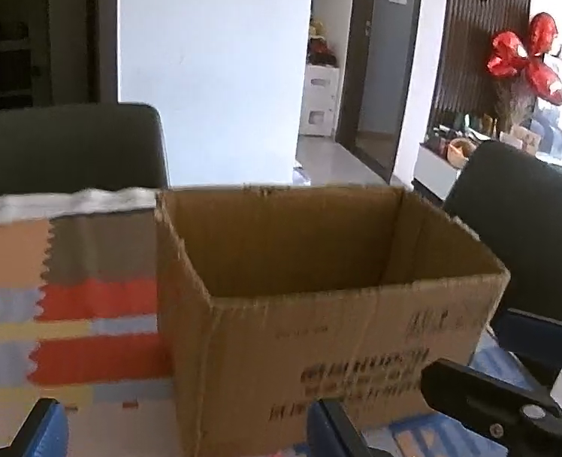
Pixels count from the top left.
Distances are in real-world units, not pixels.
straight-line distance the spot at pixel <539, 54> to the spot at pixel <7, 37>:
297 cm
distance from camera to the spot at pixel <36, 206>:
59 cm
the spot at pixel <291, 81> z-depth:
172 cm
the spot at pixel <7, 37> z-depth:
205 cm
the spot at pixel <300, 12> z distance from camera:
161 cm
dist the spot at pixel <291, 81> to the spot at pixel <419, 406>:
155 cm
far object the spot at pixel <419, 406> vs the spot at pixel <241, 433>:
the spot at pixel <419, 406>
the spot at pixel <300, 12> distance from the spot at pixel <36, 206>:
135 cm
